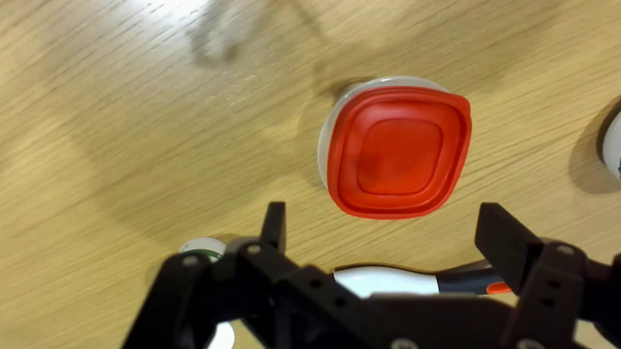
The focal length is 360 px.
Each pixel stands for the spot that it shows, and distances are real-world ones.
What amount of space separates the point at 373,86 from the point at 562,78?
22.5 cm

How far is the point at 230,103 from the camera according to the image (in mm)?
327

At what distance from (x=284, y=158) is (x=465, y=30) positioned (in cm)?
20.8

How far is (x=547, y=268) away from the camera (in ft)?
0.32

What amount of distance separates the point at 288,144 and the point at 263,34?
106mm

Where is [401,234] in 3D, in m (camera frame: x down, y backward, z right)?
(0.075, -0.451, 0.111)

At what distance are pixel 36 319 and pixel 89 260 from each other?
0.420 feet

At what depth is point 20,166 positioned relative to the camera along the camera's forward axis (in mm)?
335

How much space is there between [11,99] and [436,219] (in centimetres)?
45.1

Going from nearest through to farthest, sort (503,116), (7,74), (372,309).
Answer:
(372,309), (7,74), (503,116)

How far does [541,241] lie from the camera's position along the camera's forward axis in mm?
125

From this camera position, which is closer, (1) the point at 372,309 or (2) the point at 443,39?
(1) the point at 372,309

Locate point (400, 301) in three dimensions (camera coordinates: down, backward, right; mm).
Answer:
(34, -95, 23)

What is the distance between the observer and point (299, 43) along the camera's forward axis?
0.31 metres

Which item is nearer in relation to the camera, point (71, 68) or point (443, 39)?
point (71, 68)

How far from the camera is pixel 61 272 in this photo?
15.88 inches

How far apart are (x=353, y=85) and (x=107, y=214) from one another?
28.4 cm

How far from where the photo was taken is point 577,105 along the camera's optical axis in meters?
0.38

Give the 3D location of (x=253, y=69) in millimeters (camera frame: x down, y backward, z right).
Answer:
(-94, -315, -54)

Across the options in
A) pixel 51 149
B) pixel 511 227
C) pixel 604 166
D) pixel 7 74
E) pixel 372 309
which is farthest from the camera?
pixel 604 166

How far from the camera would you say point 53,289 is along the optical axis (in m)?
0.42

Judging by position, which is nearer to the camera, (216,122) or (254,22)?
(254,22)

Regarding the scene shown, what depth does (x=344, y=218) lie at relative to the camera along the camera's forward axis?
0.42 metres
